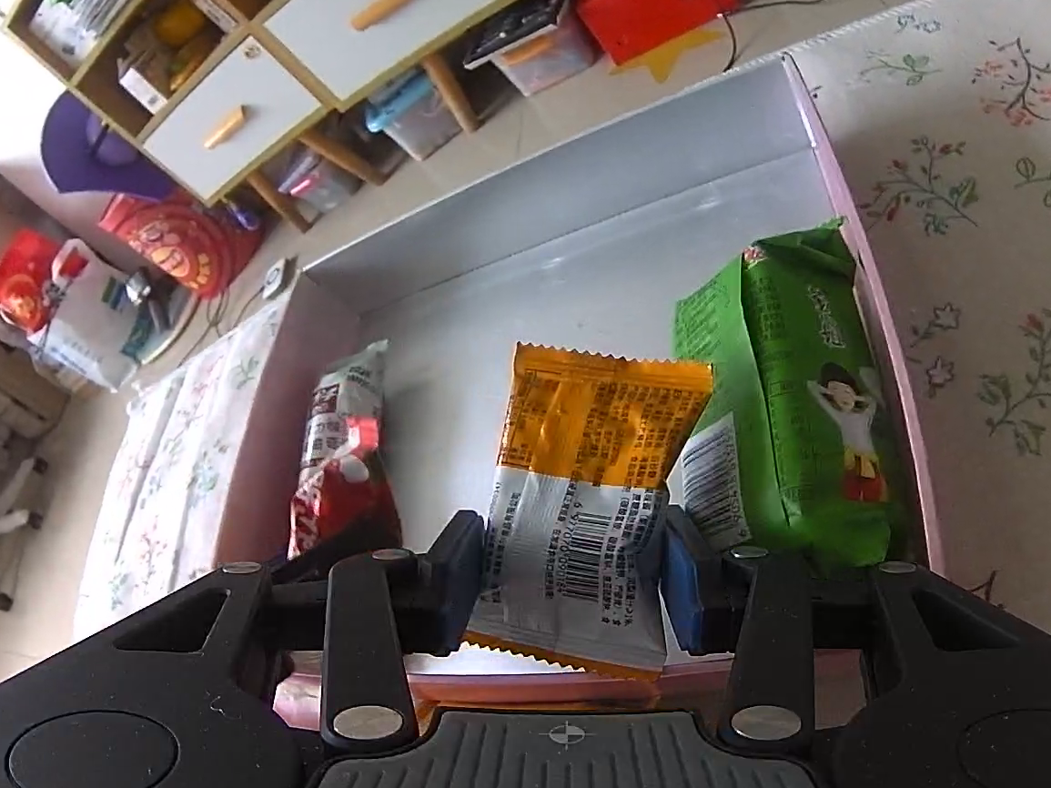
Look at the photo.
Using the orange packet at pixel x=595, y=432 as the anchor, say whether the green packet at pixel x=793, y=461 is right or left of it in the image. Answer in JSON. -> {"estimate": "right"}
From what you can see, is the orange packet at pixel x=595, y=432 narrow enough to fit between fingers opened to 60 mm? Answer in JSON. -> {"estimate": true}
